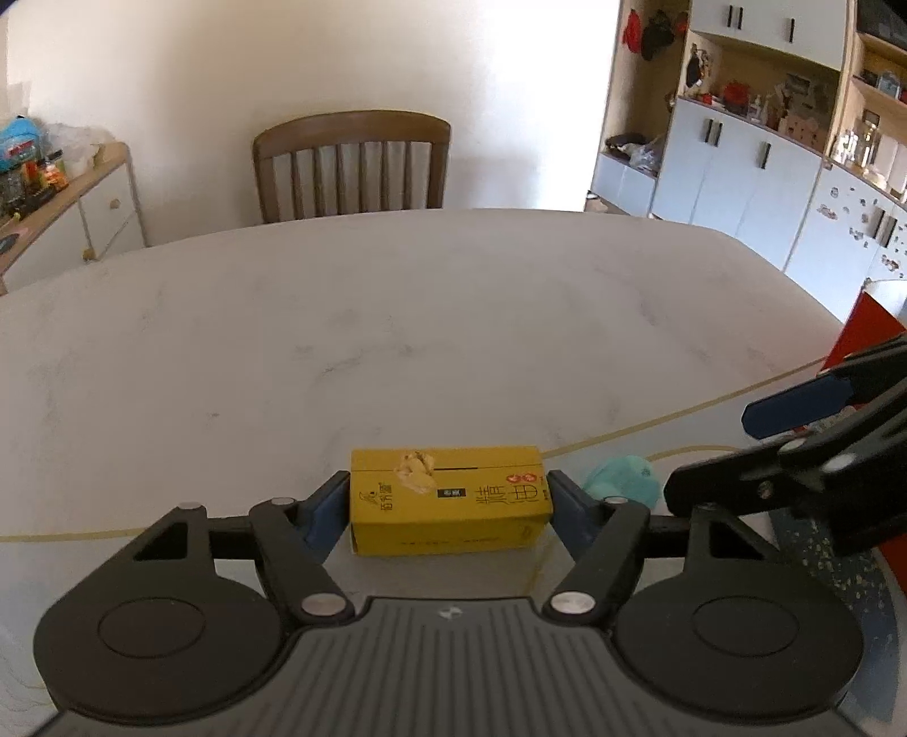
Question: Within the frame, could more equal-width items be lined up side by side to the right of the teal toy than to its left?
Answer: no

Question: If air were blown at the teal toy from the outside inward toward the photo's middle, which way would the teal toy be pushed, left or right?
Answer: left

